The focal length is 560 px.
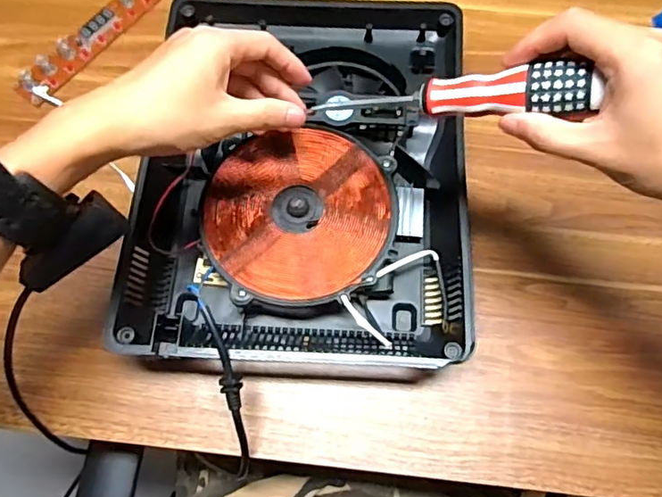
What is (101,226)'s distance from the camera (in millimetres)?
360

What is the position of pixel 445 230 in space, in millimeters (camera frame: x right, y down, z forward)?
(94, -15, 461)

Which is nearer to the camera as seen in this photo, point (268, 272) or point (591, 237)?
point (268, 272)

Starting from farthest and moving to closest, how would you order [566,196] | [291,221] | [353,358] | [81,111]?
1. [566,196]
2. [291,221]
3. [353,358]
4. [81,111]

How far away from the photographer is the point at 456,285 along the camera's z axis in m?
0.438

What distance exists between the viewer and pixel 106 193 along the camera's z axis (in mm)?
527

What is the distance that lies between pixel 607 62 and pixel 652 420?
300 millimetres

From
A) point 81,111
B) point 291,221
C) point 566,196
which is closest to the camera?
point 81,111

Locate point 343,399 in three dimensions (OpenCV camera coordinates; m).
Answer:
(0.010, 0.121, 0.452)

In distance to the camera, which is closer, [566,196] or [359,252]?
[359,252]

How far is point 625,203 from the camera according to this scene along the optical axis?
52.0 cm

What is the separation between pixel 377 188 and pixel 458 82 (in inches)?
5.22

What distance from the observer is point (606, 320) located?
47.0cm

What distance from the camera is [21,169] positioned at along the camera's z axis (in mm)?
307

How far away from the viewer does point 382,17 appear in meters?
0.540

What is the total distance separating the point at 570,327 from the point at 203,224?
31.9 cm

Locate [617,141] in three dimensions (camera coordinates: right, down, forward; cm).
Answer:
(15.3, -5.7, 29.9)

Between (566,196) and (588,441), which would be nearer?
(588,441)

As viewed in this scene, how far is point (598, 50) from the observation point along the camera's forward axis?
0.976ft

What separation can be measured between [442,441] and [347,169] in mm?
232

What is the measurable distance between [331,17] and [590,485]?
1.535ft

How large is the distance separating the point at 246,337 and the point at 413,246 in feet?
0.518

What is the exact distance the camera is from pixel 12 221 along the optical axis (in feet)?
1.012
